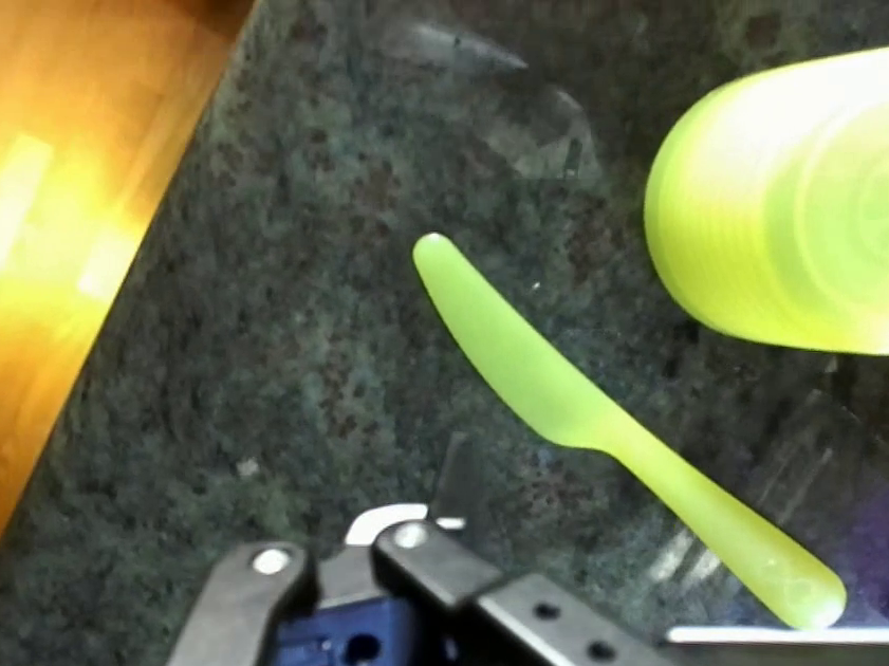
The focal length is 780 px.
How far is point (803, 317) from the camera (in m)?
0.152
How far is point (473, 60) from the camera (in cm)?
21.4
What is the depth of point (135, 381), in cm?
23.0
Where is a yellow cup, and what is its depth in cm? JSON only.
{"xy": [852, 181], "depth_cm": 14.1}
